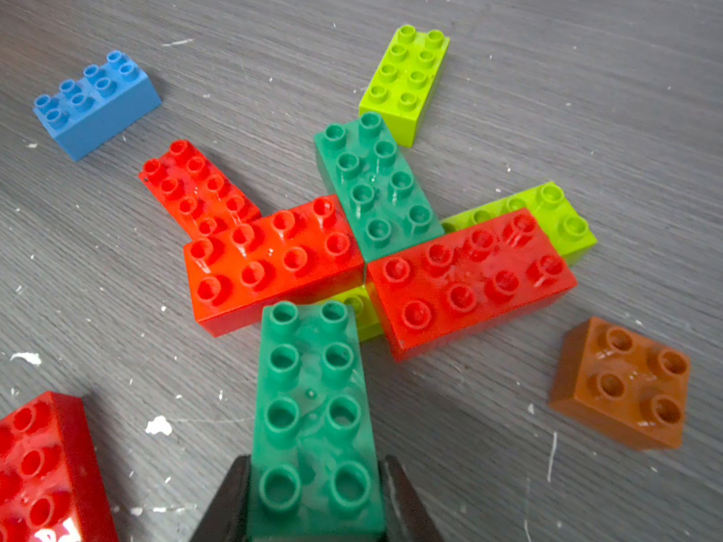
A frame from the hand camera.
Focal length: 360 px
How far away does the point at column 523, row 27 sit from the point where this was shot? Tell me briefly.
Roughly 24.2cm from the viewpoint.
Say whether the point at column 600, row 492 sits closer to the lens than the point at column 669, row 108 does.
Yes.
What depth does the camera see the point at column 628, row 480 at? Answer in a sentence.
The camera is 13.7cm from the point at column 628, row 480.
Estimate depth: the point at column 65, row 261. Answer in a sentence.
Its depth is about 17.0cm.
